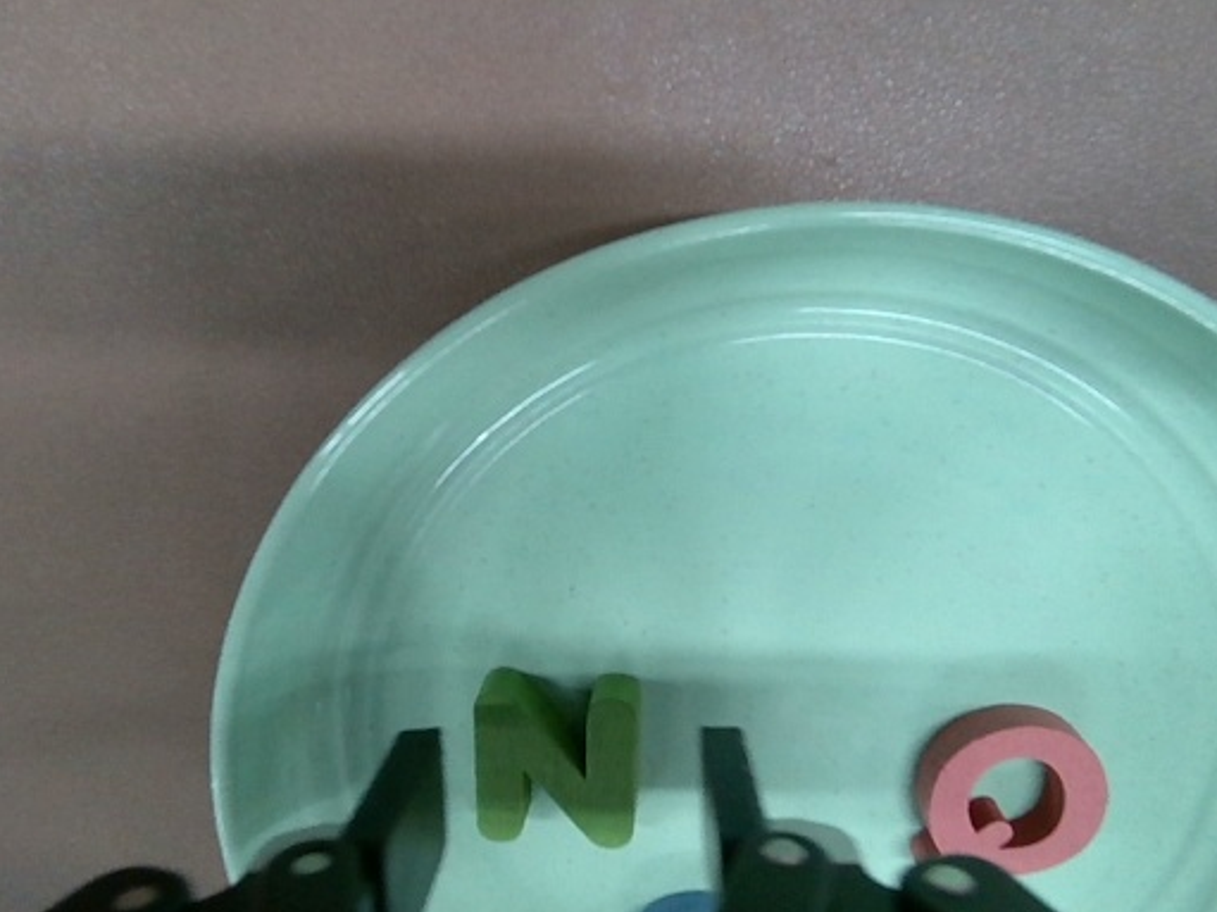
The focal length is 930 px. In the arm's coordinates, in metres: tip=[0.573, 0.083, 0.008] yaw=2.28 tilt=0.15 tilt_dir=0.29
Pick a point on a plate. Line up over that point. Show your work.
Plate: at (853, 477)
Where the gripper would land: (568, 774)
Offset right in the image ≈ 0.049 m
Offset up in the image ≈ 0.053 m
Image right, in the arm's axes = (cos(yaw), sin(yaw)) = (cos(2.28), sin(2.28)) = (-0.651, 0.759)
Image up, in the arm's axes = (-sin(yaw), cos(yaw)) = (-0.759, -0.651)
Move = offset right × image right + offset up × image up = 0.049 × (-0.651, 0.759) + 0.053 × (-0.759, -0.651) = (-0.072, 0.003) m
New position = tip + move = (0.573, 0.083) + (-0.072, 0.003) = (0.501, 0.086) m
Length of the move = √((-0.072)² + 0.003²) = 0.072 m
Lined up before the move (within 0.02 m)? 0.072 ≥ 0.02, so no
